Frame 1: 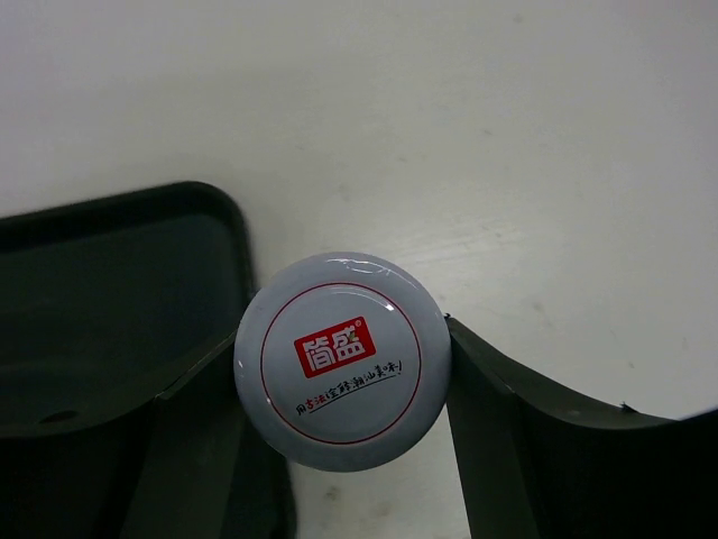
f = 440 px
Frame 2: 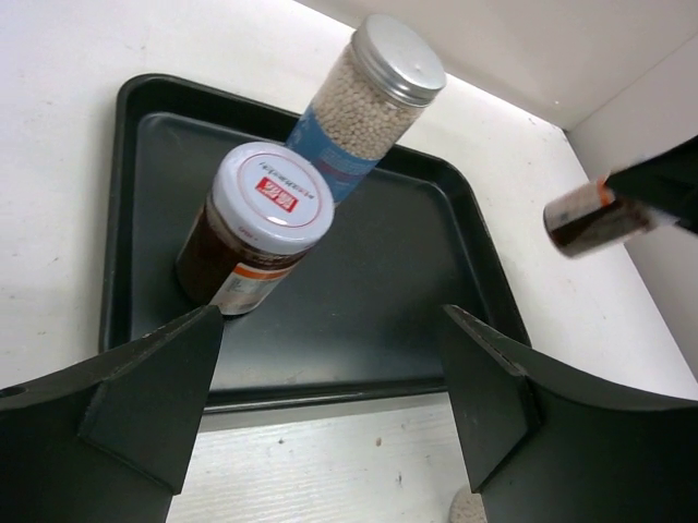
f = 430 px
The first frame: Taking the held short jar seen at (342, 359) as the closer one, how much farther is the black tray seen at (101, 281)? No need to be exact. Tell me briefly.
About 7 inches.
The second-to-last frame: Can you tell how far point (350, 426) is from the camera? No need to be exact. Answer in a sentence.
I'd say 5 inches.
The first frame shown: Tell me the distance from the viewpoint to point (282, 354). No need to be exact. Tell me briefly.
Somewhere near 5 inches.
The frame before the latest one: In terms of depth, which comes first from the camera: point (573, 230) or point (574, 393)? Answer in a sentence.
That's point (574, 393).
